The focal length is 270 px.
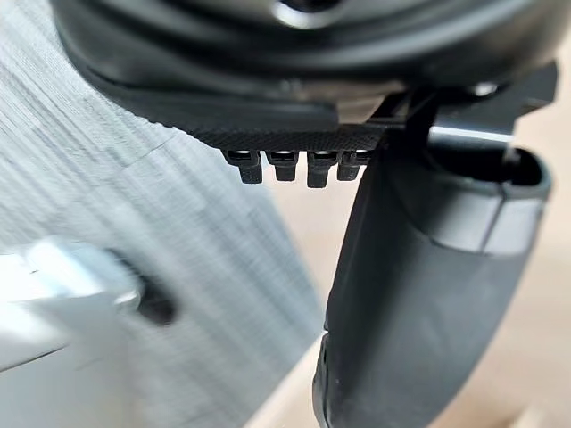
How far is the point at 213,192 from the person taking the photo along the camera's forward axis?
2.016ft

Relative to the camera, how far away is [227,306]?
60.9 centimetres

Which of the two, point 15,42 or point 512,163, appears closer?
point 512,163

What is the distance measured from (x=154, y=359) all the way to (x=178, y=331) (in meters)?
0.065

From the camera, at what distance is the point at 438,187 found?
0.043 m

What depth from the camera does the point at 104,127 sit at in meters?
0.517

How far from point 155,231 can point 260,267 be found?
0.246 meters

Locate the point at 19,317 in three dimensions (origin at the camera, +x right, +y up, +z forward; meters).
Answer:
(-0.208, -0.069, 0.195)

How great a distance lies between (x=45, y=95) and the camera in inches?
18.63

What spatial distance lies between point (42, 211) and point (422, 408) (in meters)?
0.629

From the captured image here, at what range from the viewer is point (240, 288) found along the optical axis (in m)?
0.625

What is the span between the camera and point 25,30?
0.460 metres

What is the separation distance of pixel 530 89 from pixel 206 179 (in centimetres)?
61.9

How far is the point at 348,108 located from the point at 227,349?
647mm

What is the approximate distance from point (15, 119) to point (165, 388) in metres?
0.565

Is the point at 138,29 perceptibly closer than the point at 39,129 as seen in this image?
Yes

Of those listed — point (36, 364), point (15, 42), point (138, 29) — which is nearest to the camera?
point (138, 29)

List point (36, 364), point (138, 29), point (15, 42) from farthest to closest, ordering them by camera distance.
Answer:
point (15, 42) → point (36, 364) → point (138, 29)

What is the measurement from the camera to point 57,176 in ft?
1.568

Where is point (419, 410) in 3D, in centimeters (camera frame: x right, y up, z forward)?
(2.8, -4.2, 6.1)

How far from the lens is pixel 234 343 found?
60.7cm

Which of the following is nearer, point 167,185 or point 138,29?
point 138,29

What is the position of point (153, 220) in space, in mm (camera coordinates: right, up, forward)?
(-297, 12, 554)
